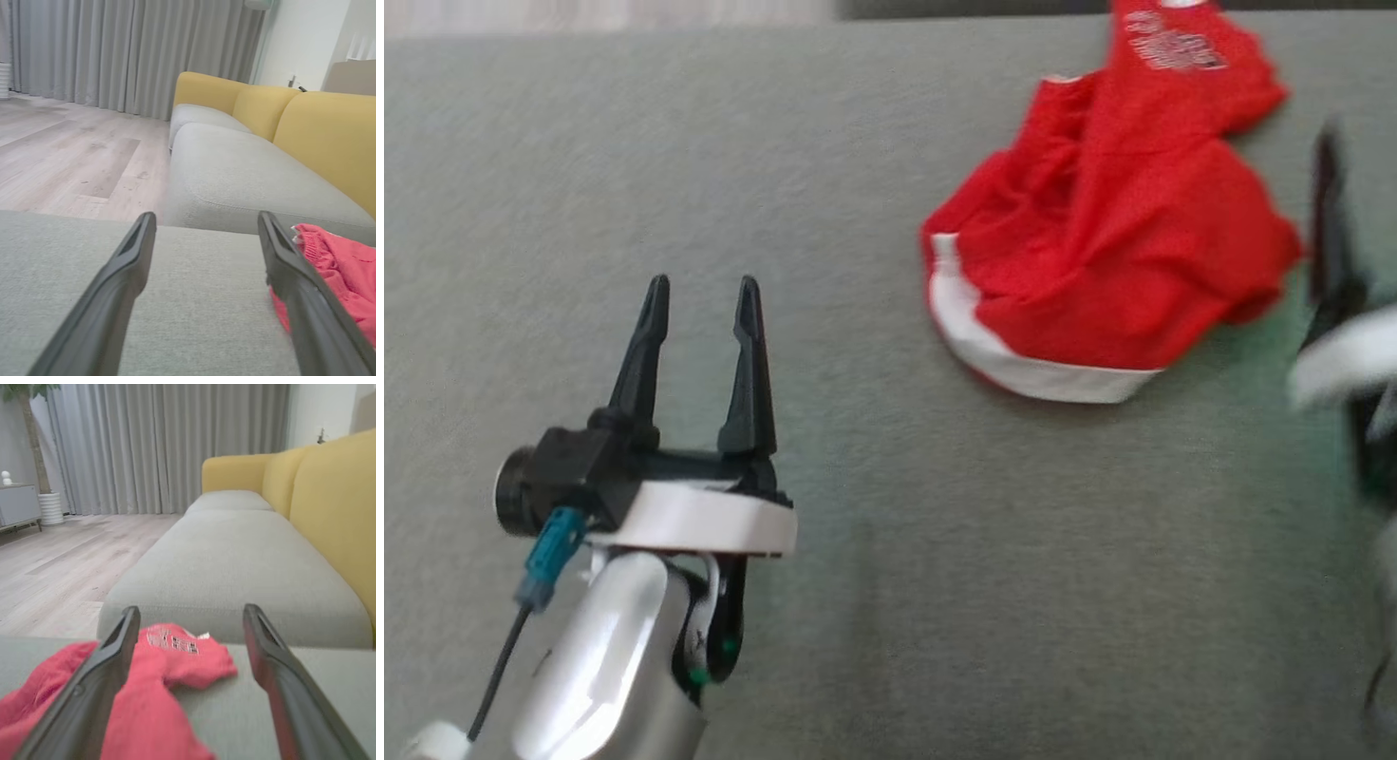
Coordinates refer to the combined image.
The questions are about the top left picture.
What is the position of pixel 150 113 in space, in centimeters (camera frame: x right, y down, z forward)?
(-50.0, -100.2, 350.6)

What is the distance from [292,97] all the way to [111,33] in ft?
8.463

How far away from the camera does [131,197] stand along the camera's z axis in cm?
123.5

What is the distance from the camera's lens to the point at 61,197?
44.11 inches

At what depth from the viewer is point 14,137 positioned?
68.70 inches

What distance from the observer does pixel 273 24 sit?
9.146ft

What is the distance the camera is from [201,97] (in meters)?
2.760

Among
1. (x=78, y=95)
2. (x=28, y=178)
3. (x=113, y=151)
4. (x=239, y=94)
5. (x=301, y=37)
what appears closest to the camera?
(x=28, y=178)

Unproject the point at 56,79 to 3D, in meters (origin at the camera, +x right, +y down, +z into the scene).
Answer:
(-1.617, -1.345, 3.284)

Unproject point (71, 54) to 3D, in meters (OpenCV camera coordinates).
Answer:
(-1.408, -1.610, 3.202)

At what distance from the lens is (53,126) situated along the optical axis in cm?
215.8

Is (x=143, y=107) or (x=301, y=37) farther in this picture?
(x=143, y=107)

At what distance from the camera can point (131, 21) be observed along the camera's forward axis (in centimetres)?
311.0

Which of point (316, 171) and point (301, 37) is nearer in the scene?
point (316, 171)

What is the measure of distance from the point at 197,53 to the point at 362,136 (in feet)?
9.567

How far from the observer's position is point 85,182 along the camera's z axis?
1.308m

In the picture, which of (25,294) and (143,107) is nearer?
(25,294)

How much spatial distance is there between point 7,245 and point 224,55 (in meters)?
3.558

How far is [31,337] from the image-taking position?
7.23 inches

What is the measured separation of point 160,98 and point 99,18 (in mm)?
1096

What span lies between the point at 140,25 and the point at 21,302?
357.9 cm

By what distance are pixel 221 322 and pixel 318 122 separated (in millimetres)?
1150

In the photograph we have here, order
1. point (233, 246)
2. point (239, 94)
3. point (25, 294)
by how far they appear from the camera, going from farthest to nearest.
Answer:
point (239, 94) > point (233, 246) > point (25, 294)
